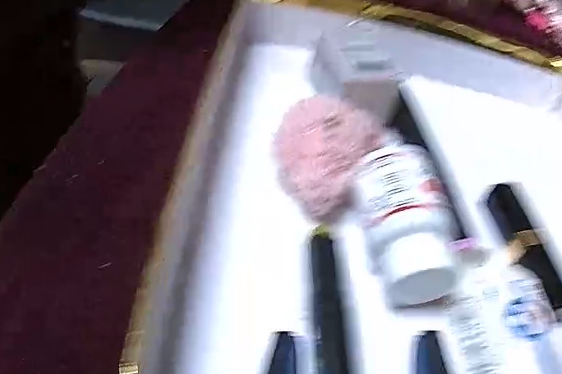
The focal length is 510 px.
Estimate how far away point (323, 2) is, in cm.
28.3
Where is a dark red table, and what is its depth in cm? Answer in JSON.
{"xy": [20, 323], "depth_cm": 15.5}
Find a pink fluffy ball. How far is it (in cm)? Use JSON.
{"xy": [320, 159], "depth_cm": 21.2}
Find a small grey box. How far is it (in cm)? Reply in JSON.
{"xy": [357, 65], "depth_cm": 24.6}
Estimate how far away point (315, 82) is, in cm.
27.3
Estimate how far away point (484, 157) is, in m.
0.279
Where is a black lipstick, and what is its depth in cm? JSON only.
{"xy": [530, 249], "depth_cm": 22.2}
